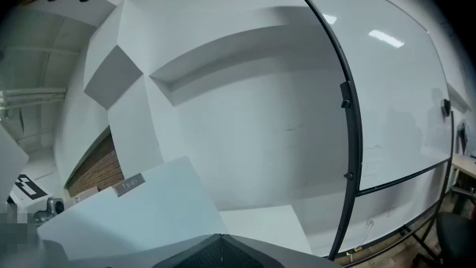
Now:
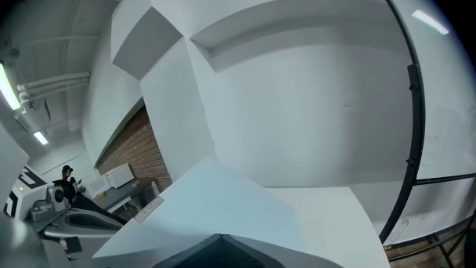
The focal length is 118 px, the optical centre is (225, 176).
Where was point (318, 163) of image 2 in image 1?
[267, 184]
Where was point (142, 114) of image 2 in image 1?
[109, 141]
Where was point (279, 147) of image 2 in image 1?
[230, 173]
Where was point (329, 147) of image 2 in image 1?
[276, 169]
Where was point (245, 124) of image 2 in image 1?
[199, 153]
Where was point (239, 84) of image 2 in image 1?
[193, 117]
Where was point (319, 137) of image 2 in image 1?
[265, 161]
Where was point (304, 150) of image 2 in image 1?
[252, 173]
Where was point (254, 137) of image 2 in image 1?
[207, 164]
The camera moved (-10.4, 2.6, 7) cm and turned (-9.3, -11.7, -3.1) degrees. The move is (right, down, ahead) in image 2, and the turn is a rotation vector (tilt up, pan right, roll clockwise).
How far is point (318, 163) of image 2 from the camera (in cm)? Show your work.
Match in image 1: (267, 184)
Lens distortion: too large to triangulate
Estimated depth: about 48.6 cm
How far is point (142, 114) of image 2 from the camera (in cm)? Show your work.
Match in image 1: (109, 141)
Lens distortion: too large to triangulate
Estimated depth: about 87.1 cm
